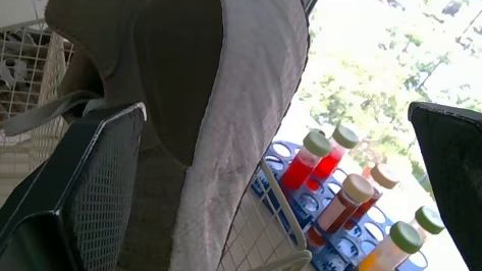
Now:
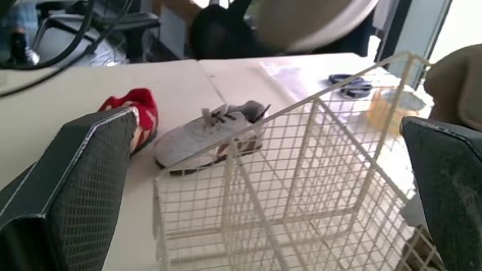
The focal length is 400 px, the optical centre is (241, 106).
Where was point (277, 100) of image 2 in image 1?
hidden
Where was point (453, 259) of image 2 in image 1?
on the gripper
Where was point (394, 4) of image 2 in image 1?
out of view
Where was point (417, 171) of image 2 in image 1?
on the gripper
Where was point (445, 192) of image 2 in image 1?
on the gripper
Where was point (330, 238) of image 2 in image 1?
hidden
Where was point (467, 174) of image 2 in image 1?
on the gripper
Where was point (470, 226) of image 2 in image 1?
on the gripper
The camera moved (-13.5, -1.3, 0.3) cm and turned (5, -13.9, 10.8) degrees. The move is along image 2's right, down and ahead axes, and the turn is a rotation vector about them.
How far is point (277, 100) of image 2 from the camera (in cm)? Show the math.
Match in image 1: hidden, so can't triangulate
Estimated depth: about 69.7 cm
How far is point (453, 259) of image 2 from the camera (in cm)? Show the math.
Match in image 1: it moves with the camera, so can't triangulate
Estimated depth: about 7.5 cm
